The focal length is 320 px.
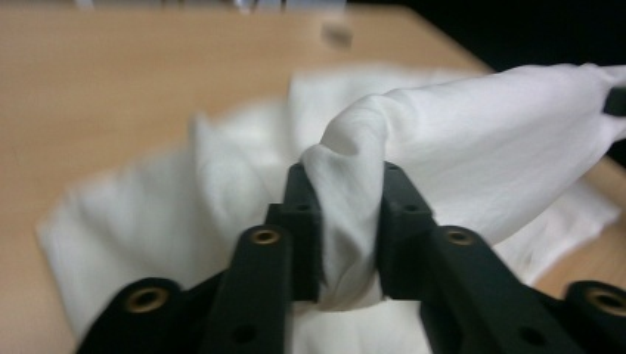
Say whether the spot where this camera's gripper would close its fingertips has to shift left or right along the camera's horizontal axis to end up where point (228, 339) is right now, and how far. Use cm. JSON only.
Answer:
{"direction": "left", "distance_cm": 2.2}

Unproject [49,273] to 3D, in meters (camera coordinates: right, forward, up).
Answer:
(-0.145, 0.175, -0.053)

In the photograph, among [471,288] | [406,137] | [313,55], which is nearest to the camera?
[471,288]

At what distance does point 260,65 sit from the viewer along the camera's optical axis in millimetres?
377

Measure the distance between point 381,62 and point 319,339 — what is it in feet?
1.339

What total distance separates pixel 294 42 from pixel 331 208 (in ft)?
1.335

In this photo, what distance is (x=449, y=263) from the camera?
6.4 cm

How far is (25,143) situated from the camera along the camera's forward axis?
0.735ft

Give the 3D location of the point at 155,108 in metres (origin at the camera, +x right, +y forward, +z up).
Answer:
(-0.139, 0.281, 0.061)

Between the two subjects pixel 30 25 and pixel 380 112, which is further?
pixel 30 25

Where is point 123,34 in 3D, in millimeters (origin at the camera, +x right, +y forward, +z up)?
(-206, 345, 155)

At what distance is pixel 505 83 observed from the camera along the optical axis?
0.537 ft

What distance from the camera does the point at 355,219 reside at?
86 mm

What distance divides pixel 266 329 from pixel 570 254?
0.331 meters

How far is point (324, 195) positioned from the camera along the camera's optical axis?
90 millimetres

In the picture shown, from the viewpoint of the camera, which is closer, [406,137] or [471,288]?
[471,288]

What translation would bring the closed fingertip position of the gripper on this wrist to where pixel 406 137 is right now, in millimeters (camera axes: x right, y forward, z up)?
(26, 10, 23)

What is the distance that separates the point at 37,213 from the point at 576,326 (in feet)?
0.839

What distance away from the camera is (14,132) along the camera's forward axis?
22.7cm

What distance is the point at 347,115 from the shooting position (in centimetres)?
11.7

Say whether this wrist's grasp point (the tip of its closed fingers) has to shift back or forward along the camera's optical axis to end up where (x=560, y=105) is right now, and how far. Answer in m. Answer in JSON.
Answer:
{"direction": "forward", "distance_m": 0.057}

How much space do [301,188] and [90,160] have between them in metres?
0.209

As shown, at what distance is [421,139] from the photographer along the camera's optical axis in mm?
125

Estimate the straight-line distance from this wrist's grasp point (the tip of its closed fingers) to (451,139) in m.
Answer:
0.057

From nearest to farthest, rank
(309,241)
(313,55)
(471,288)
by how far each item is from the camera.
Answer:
(471,288), (309,241), (313,55)

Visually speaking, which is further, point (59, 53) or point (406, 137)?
point (59, 53)

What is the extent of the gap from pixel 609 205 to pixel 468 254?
0.410m
